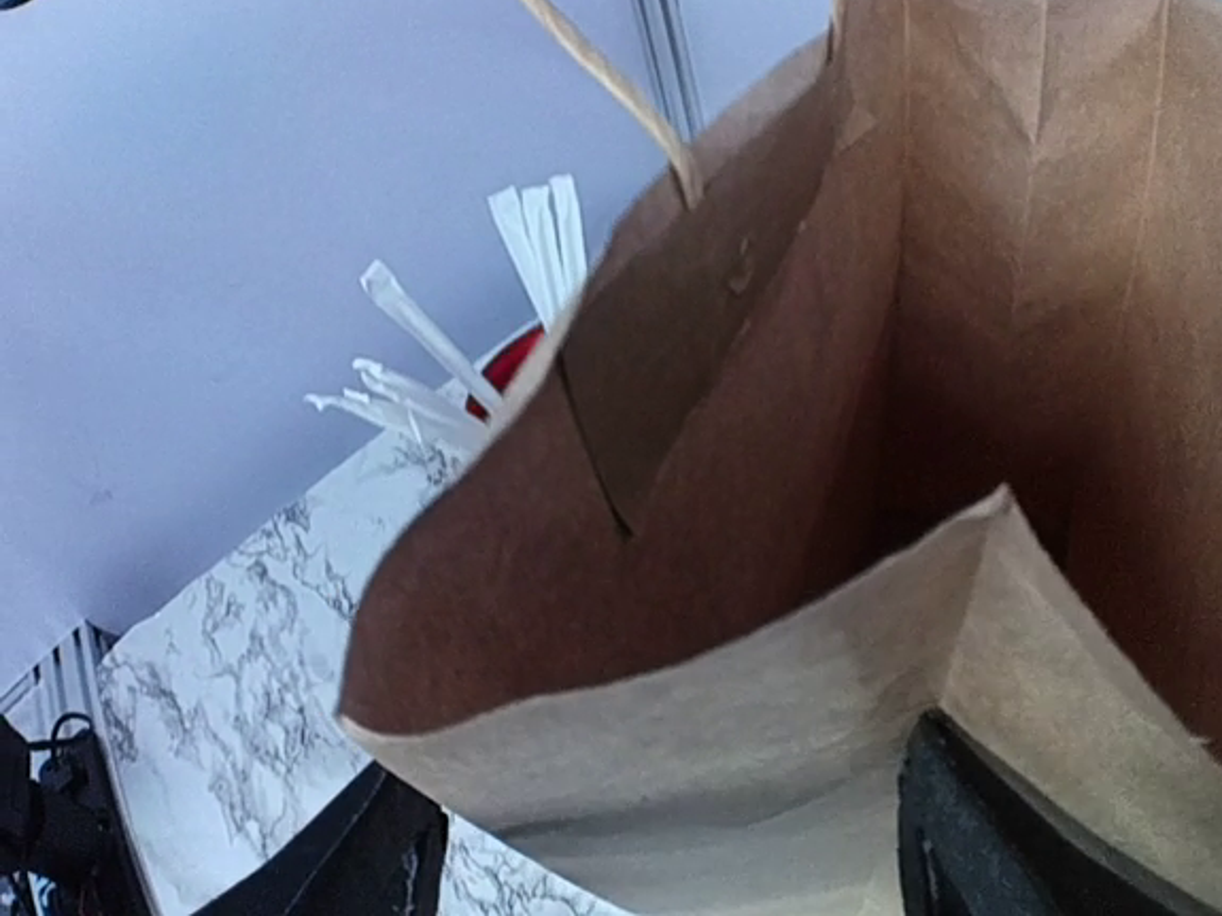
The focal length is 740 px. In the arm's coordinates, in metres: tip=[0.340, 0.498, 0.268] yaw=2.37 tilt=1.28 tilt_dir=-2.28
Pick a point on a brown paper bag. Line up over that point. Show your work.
Brown paper bag: pixel (1031, 245)
Going straight down, the gripper lands at: (670, 771)
Error right in the picture ≈ 0.125 m
Error up in the picture ≈ 0.175 m
Picture right, in the arm's axes = (cos(yaw), sin(yaw)) = (cos(2.37), sin(2.37)) = (-0.717, 0.697)
Picture up, in the arm's axes = (-sin(yaw), cos(yaw)) = (-0.697, -0.717)
Move = error right × picture right + error up × picture up = 0.125 × (-0.717, 0.697) + 0.175 × (-0.697, -0.717) = (-0.212, -0.038) m
Target = tip + move = (0.340, 0.498) + (-0.212, -0.038) = (0.128, 0.460) m
Length of the move = √((-0.212)² + (-0.038)²) = 0.215 m
Lined up to begin with (within 0.02 m)? 0.215 ≥ 0.02, so no
